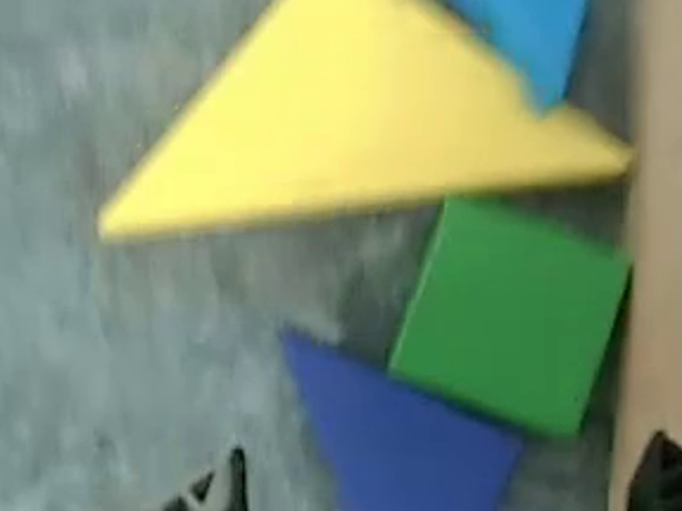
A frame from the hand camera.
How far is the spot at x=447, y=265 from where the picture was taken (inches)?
Roughly 7.3 in from the viewpoint.

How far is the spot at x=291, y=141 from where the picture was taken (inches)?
Roughly 7.5 in from the viewpoint.

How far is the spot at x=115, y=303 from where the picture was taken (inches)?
Roughly 7.4 in from the viewpoint.

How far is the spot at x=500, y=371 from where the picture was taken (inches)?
Roughly 7.1 in from the viewpoint.

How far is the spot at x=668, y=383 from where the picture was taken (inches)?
Roughly 7.3 in from the viewpoint.

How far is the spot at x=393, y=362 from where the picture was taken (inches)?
Roughly 7.2 in from the viewpoint.

